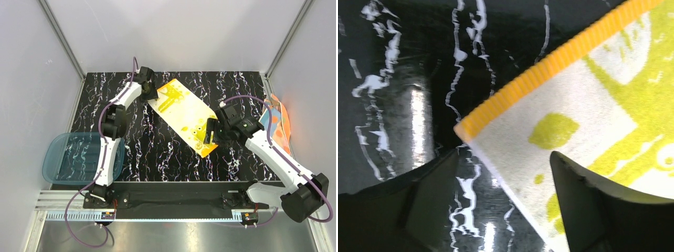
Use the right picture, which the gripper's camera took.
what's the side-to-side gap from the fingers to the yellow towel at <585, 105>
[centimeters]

Something like 6.0 cm right.

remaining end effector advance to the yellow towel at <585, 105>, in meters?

0.031 m.

